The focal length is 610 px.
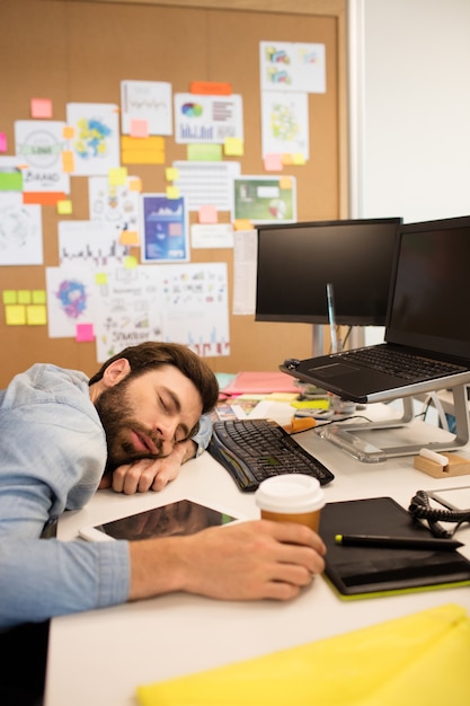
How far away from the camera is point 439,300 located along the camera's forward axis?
4.77 feet

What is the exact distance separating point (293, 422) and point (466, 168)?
215 centimetres

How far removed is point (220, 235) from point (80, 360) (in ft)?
2.97

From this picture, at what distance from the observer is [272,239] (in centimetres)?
205

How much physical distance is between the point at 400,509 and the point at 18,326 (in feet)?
7.41

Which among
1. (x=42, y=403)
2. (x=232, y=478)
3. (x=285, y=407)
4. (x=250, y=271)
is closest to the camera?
(x=42, y=403)

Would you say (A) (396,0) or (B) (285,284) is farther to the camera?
(A) (396,0)

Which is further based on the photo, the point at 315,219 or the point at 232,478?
the point at 315,219

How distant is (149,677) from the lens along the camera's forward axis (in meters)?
0.61

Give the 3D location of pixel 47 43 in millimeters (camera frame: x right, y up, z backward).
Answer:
(-847, 1401, -2758)

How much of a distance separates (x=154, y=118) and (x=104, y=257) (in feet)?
2.27

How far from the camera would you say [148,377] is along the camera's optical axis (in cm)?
135

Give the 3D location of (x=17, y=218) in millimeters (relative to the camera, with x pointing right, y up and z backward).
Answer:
(-999, 618, -2797)

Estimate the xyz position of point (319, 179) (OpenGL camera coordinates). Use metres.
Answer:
(0.42, 0.86, -3.04)

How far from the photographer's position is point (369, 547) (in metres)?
0.87

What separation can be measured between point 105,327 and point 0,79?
120 cm

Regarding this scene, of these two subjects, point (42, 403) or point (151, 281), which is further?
point (151, 281)

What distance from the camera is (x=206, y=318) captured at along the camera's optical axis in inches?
119

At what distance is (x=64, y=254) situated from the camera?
112 inches

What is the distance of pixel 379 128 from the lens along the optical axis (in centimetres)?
304

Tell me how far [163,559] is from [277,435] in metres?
0.70

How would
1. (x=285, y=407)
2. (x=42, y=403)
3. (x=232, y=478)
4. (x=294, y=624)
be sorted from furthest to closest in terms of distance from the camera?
(x=285, y=407) > (x=232, y=478) > (x=42, y=403) > (x=294, y=624)

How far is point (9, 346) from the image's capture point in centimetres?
284
